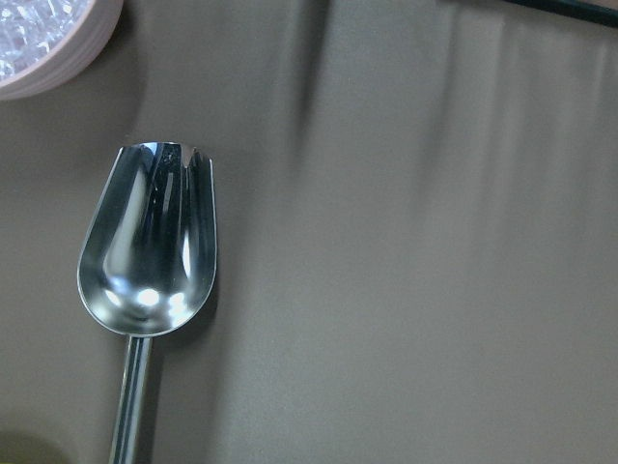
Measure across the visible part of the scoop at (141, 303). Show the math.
Real size ≈ 8.6 cm
Endpoints: (82, 303), (206, 303)
Size in the image = 206 − 82 = 124 px
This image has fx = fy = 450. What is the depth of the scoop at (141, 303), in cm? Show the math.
Distance = focal length × real size ÷ size in the image = 450 × 8.6 ÷ 124 = 31.2 cm
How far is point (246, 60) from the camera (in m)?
0.358
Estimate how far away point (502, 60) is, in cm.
36.4
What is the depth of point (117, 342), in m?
0.361
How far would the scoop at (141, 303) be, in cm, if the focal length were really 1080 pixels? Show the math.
Distance = focal length × real size ÷ size in the image = 1080 × 8.6 ÷ 124 = 74.9 cm
